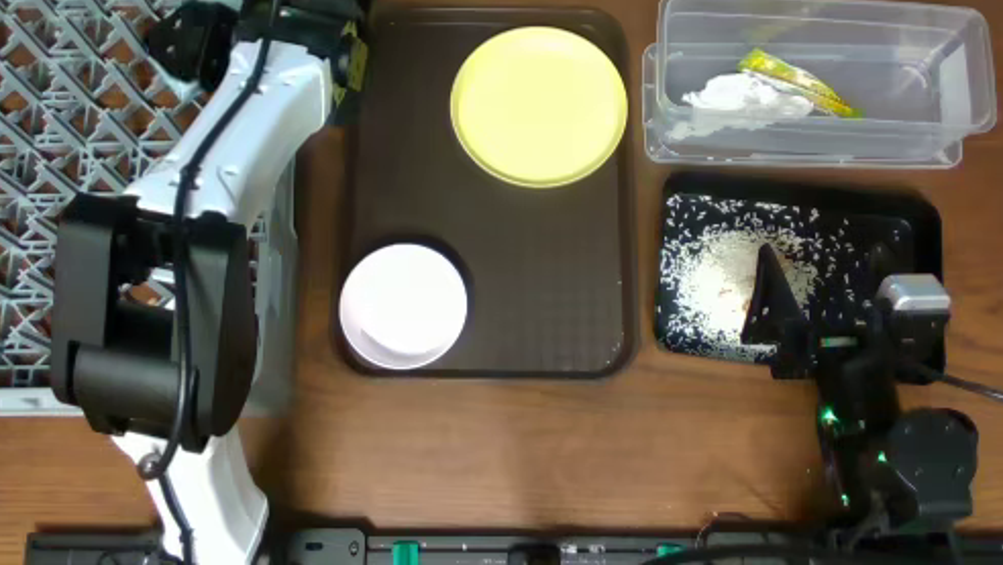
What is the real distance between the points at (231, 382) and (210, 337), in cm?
4.7
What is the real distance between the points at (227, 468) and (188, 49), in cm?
33.4
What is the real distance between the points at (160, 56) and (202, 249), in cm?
35.8
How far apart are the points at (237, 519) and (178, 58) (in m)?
0.36
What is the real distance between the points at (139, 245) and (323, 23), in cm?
21.6
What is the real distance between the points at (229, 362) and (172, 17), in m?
0.38
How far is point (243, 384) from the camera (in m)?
0.54
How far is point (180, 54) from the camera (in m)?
0.75
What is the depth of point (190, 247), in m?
0.47
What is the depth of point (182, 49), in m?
0.75
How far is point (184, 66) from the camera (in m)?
0.74
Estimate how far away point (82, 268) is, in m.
0.48
